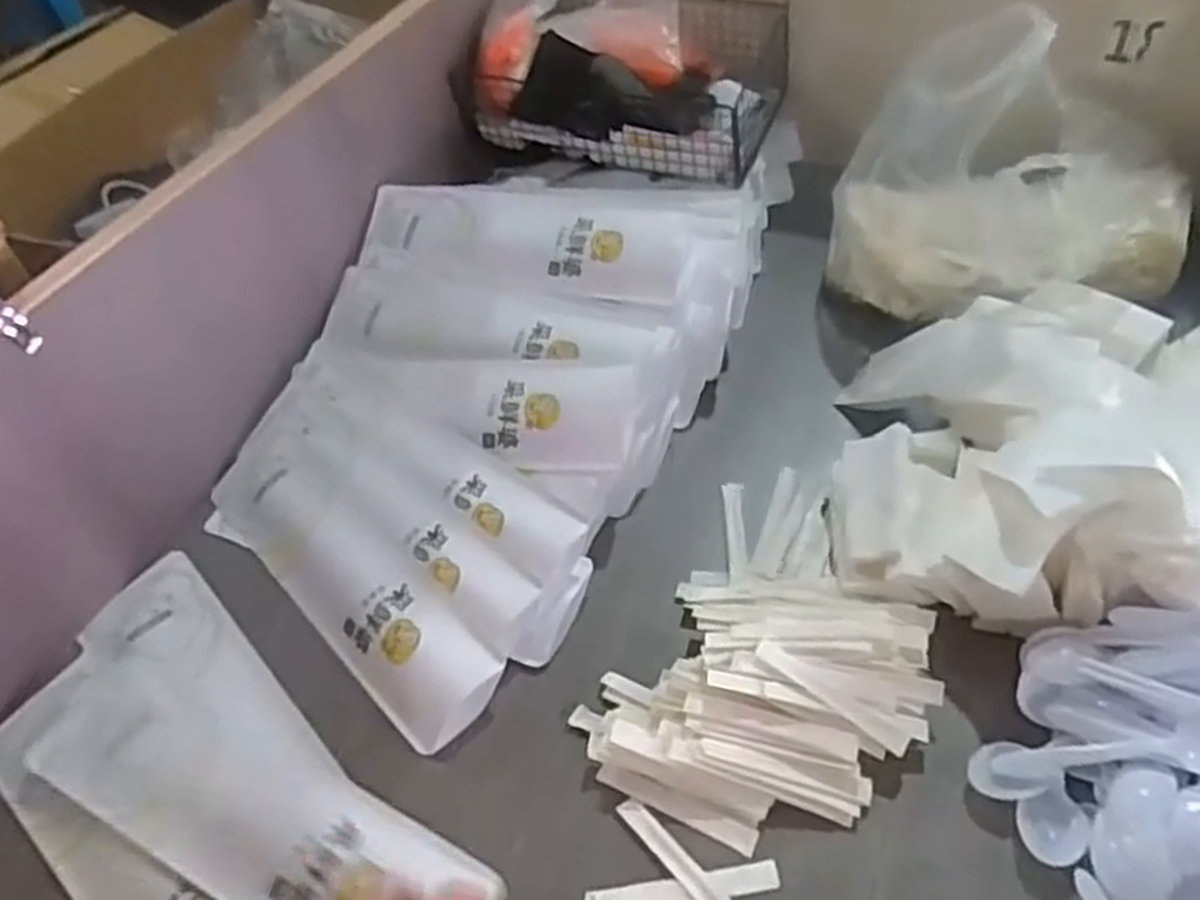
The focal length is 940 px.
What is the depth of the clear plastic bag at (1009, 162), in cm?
67.9
